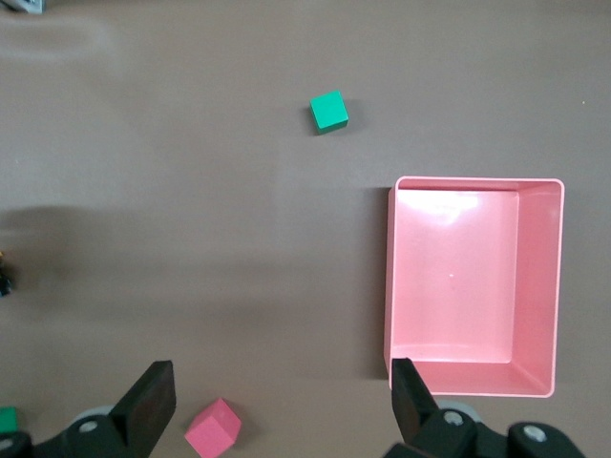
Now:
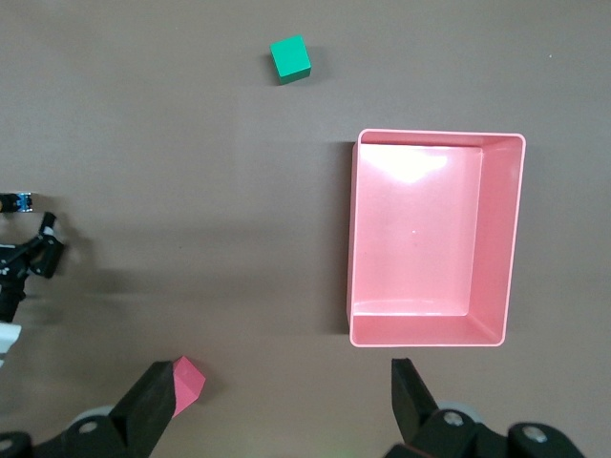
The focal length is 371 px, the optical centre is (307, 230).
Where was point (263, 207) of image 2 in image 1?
[302, 250]
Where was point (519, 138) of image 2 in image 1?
[557, 183]
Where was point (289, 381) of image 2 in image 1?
[326, 428]
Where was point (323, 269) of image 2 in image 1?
[360, 312]
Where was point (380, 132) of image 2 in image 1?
[417, 179]
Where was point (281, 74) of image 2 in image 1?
[320, 126]
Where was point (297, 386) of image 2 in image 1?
[333, 434]
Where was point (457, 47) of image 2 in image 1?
[489, 96]
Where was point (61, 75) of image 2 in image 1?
[121, 131]
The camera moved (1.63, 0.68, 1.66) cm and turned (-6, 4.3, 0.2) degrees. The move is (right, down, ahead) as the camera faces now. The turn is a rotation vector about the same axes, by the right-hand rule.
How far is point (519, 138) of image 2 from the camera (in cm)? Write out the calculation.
Same point in image 1: (557, 183)
Lens distortion: small
Corrected for the turn = (557, 183) rotated by (6, -4.3, -0.2) degrees = (522, 145)
Disparity in y = 145 − 138 = 7 px, too small to triangulate
Depth ≈ 53.3 cm
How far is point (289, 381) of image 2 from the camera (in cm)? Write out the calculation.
Same point in image 1: (326, 428)
Lens distortion: small
Corrected for the turn = (326, 428) rotated by (6, -4.3, -0.2) degrees = (298, 380)
Disparity in x = 298 − 289 = 9 px, too small to triangulate
Depth ≈ 66.9 cm
